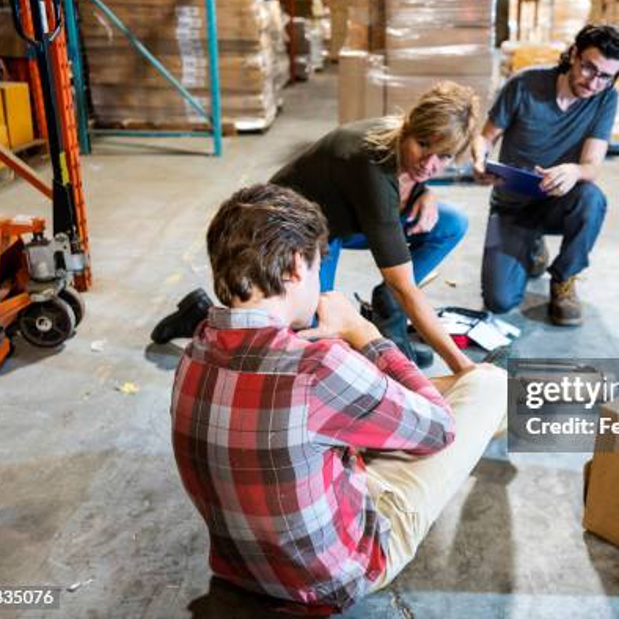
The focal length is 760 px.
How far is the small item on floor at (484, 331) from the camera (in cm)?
350.6
